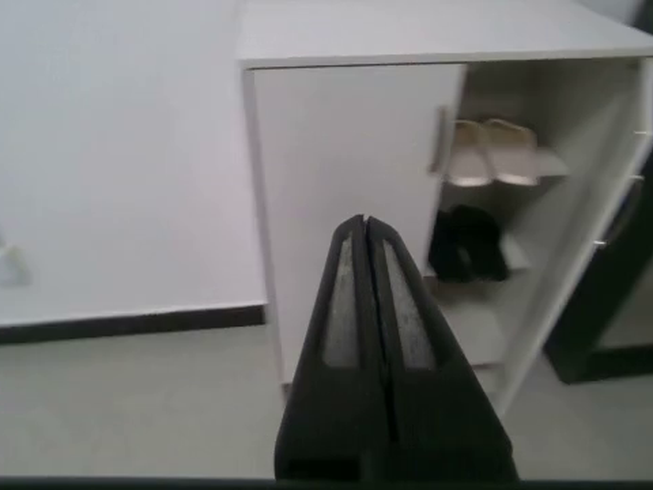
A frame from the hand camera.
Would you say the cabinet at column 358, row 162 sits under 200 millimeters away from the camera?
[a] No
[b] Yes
a
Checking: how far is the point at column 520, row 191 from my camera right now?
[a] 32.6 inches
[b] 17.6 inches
a
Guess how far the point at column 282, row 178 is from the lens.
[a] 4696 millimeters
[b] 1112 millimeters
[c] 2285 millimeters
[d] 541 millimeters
d
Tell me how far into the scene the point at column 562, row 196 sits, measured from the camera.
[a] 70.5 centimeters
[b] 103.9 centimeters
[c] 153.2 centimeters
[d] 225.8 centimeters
a
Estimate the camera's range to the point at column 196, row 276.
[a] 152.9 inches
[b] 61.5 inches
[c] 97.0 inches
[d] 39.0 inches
d
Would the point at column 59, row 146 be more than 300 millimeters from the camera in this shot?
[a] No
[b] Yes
b
